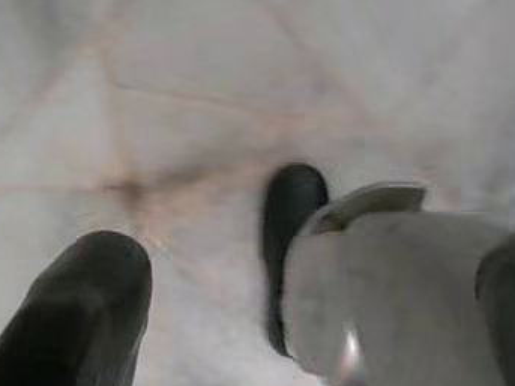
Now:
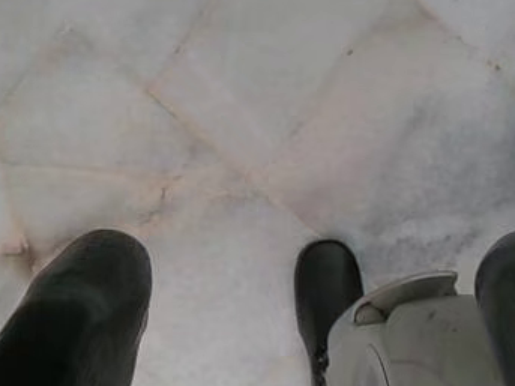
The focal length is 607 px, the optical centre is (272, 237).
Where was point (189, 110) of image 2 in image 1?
[320, 44]
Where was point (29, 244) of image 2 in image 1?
[132, 177]
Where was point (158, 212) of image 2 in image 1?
[277, 151]
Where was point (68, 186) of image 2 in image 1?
[181, 116]
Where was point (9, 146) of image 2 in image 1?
[119, 66]
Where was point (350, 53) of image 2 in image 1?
[491, 0]
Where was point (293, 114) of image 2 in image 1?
[426, 60]
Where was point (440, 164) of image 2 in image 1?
out of view
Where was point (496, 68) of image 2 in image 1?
out of view
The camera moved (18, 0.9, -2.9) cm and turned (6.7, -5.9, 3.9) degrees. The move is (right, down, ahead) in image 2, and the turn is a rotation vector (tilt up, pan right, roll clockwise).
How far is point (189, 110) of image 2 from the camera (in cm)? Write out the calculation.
Same point in image 1: (320, 44)
Lens distortion: small
Without the rotation = (320, 44) rotated by (-6.7, 5.9, -3.9) degrees = (371, 113)
Shift in x = 371 - 189 = 182 px
Pixels from centre = 371 - 272 = 99 px
Depth = (focal length * move right - pixels from centre * move ahead) / shift = (607 * 18 - 99 * (-2.9)) / 182 = (10926 - (-287.1)) / 182 = 11213.1 / 182 = 61.6 cm
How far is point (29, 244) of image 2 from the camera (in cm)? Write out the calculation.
Same point in image 1: (132, 177)
Lens distortion: small
Without the rotation = (132, 177) rotated by (-6.7, 5.9, -3.9) degrees = (196, 256)
Shift in x = 196 - 29 = 167 px
Pixels from centre = 196 - 272 = -76 px
Depth = (focal length * move right - pixels from centre * move ahead) / shift = (607 * 18 - (-76) * (-2.9)) / 167 = (10926 - 220.4) / 167 = 10705.6 / 167 = 64.1 cm
